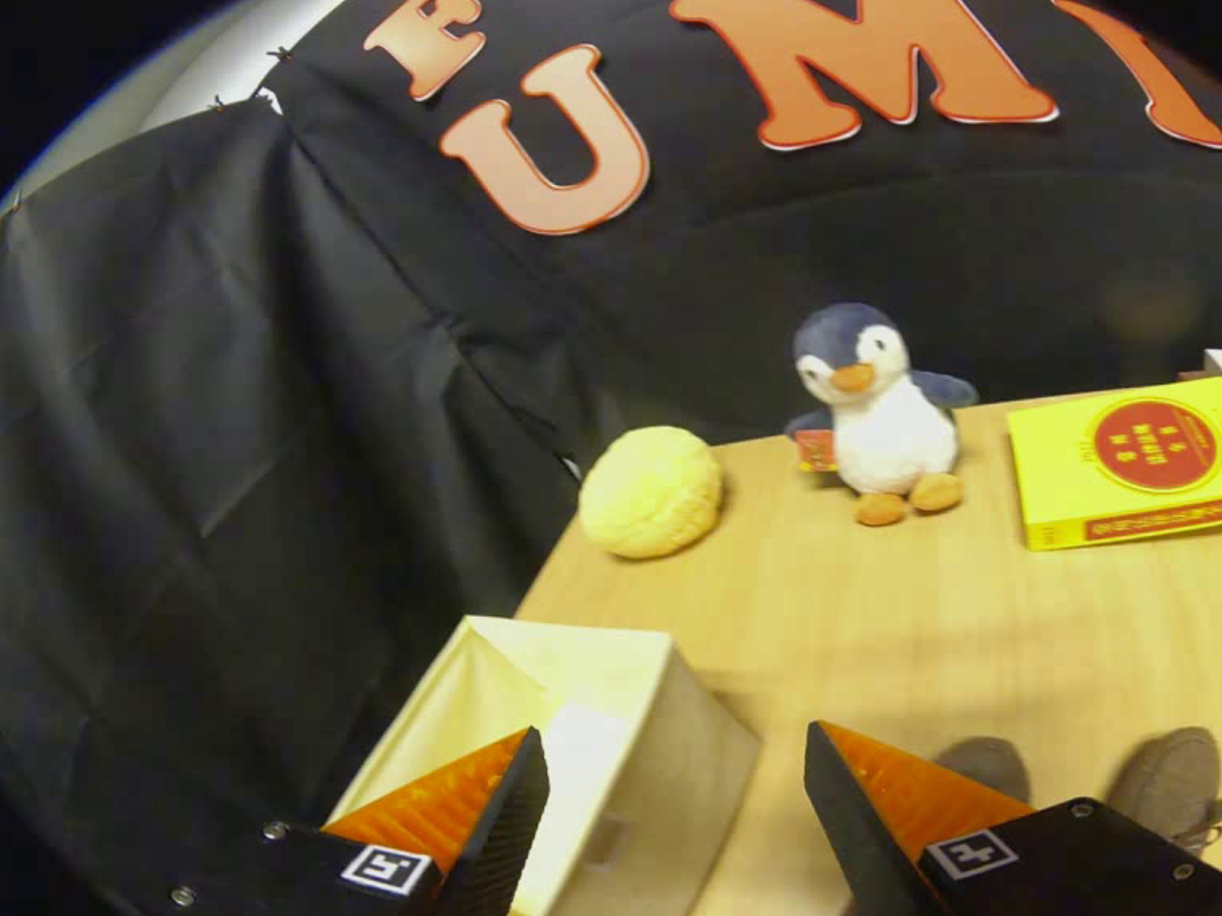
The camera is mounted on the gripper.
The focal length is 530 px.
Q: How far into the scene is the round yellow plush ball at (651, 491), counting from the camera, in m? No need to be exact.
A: 0.53 m.
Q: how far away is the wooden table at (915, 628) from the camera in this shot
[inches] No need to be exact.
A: 15 in.
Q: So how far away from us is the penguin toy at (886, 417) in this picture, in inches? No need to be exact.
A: 17 in.
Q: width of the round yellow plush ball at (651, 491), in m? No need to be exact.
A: 0.15 m.
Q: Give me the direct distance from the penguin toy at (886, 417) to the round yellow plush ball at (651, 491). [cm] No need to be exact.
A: 24 cm.
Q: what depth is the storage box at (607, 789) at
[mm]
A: 212 mm.
